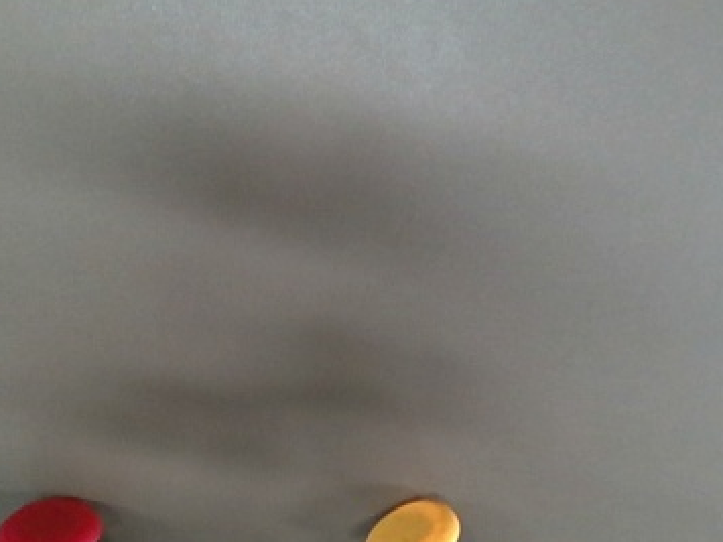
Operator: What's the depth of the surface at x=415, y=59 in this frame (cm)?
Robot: 26.8 cm.
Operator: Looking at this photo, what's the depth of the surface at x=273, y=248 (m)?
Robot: 0.280 m.
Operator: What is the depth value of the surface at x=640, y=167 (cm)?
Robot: The surface at x=640, y=167 sits about 28.2 cm away.
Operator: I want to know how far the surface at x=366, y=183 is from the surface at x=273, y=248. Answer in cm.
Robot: Roughly 4.0 cm.
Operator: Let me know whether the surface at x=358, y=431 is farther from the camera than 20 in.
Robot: No
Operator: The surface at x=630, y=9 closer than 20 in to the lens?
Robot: Yes
